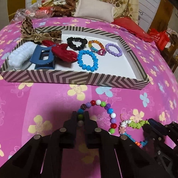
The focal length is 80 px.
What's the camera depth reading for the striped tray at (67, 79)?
The striped tray at (67, 79) is at a depth of 13.7 centimeters.
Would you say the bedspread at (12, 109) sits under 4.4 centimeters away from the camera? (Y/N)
N
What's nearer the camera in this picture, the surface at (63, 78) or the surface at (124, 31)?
Comparing how far the surface at (63, 78) and the surface at (124, 31) are from the camera, the nearer is the surface at (63, 78).
